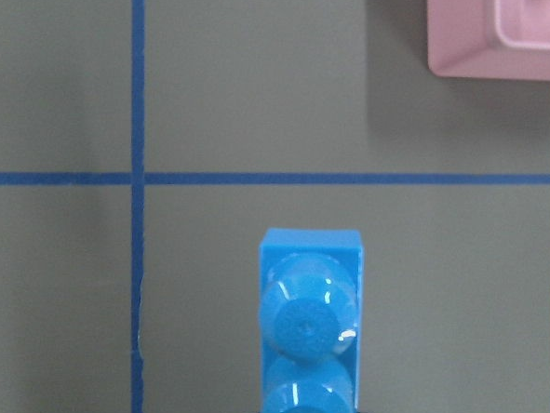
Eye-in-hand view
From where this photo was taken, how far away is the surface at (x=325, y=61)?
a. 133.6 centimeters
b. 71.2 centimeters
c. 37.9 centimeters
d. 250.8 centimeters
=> c
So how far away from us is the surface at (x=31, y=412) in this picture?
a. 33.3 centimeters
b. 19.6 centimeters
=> a
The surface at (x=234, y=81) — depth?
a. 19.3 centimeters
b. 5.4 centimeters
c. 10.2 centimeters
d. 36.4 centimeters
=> d
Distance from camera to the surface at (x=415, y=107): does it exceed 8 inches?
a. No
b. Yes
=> b
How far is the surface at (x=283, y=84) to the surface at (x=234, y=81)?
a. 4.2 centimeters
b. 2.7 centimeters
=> a
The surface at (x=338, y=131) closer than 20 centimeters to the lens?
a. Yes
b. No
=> b
